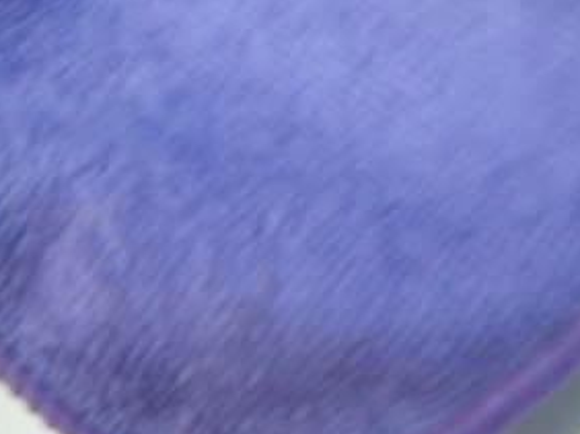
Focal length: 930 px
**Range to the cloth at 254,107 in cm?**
About 14.5 centimeters.

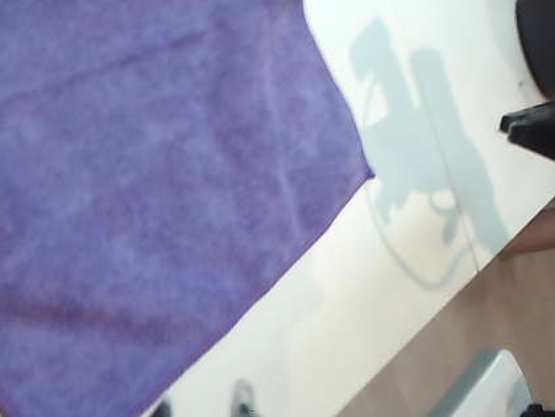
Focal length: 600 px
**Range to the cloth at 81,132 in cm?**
About 26.1 centimeters.

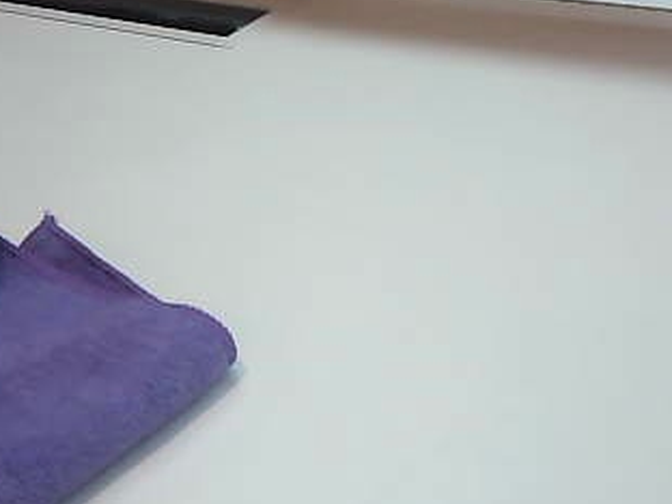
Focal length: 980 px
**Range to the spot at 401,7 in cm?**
About 70.3 centimeters.

